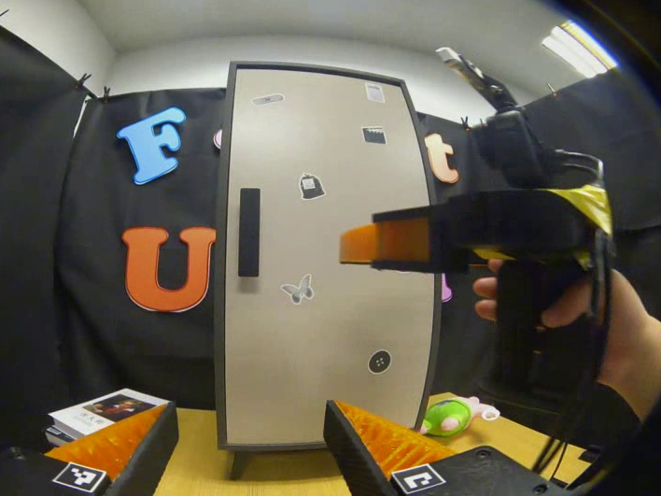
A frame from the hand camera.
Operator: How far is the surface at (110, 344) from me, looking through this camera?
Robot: 27.1 inches
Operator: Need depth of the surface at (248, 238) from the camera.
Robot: 16.9 inches
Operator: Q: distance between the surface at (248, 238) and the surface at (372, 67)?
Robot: 61.4 inches
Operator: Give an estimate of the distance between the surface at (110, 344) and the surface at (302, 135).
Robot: 33.8 inches
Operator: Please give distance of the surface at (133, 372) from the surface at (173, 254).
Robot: 17.8 inches
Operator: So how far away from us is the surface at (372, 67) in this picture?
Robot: 55.3 inches
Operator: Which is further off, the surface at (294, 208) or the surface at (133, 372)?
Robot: The surface at (133, 372)
